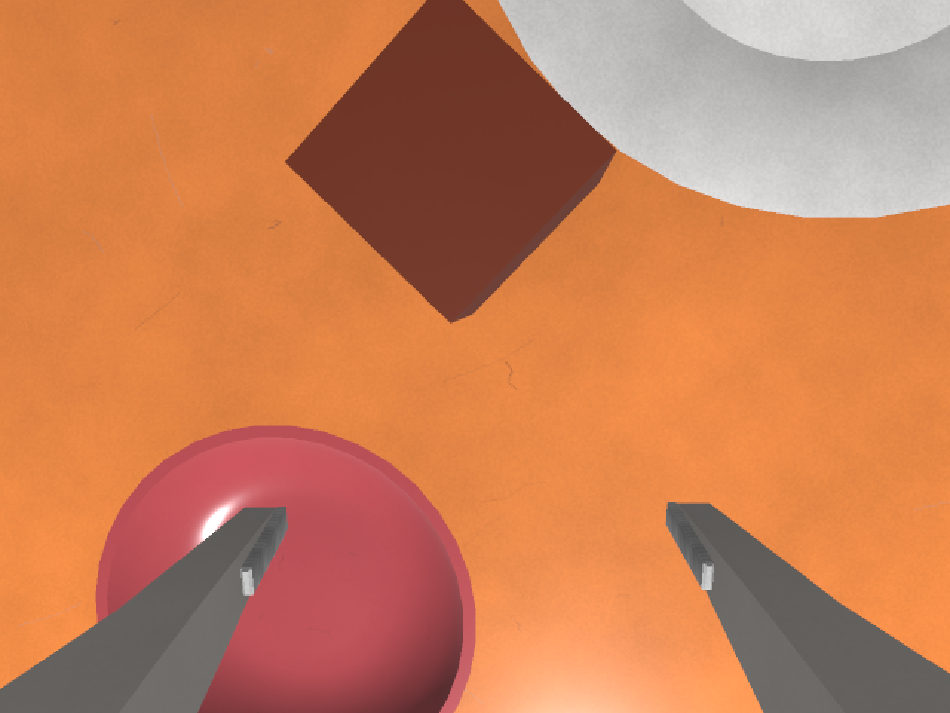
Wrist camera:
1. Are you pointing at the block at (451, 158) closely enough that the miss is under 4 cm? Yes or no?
No.
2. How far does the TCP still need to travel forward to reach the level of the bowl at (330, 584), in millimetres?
The bowl at (330, 584) is 34 mm ahead.
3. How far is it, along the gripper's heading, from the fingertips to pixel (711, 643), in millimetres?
26 mm ahead.
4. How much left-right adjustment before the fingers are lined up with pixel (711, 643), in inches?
It's 2.4 in right.
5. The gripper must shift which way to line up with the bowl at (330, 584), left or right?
Left, that's it.
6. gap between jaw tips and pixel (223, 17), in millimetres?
About 141 mm.
